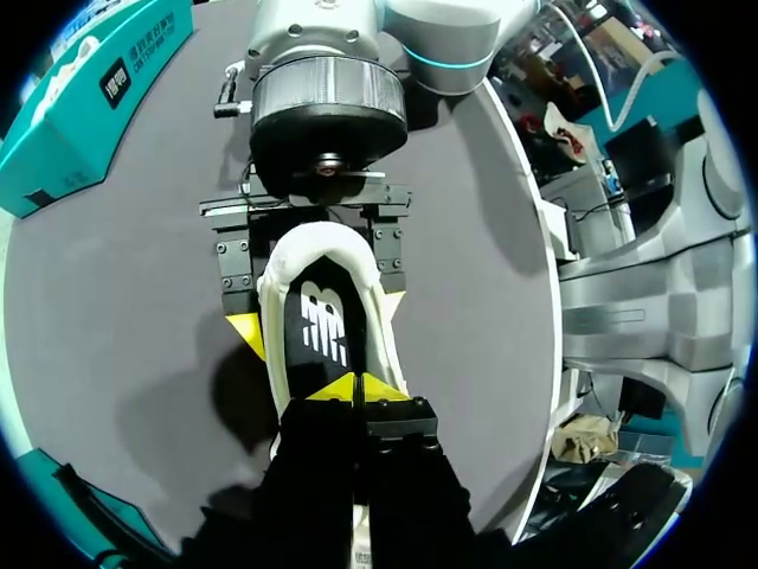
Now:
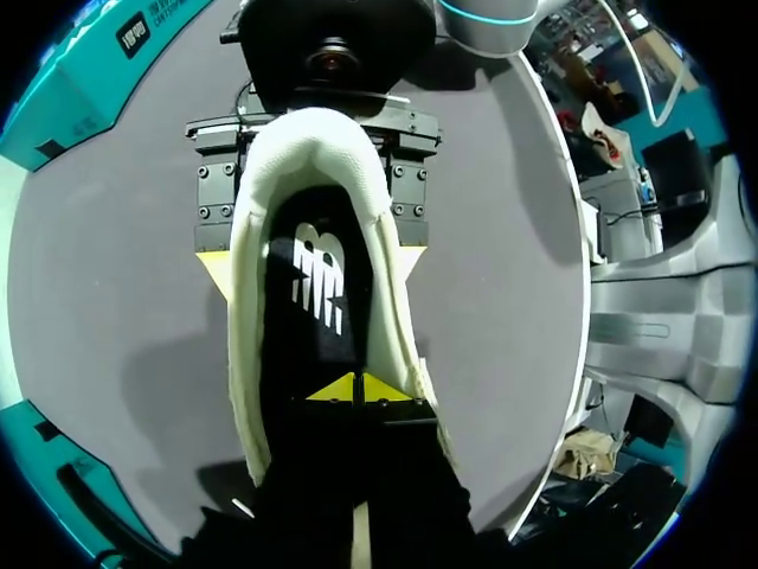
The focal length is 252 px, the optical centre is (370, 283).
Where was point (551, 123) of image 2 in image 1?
[511, 142]
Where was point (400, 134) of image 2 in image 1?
[379, 205]
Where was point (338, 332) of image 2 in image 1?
[343, 364]
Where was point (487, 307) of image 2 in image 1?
[461, 326]
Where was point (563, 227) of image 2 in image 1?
[526, 241]
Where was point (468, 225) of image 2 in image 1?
[438, 257]
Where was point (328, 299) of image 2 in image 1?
[333, 340]
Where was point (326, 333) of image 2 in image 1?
[334, 366]
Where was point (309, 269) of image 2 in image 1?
[315, 318]
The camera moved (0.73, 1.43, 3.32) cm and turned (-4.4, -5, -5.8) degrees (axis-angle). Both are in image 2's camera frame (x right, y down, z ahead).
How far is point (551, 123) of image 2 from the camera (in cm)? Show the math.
In image 1: (511, 142)
Lens distortion: too large to triangulate
Depth by eye ≈ 27.2 cm
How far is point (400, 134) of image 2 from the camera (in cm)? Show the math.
In image 1: (379, 205)
Lens distortion: too large to triangulate
Depth by eye ≈ 10.8 cm
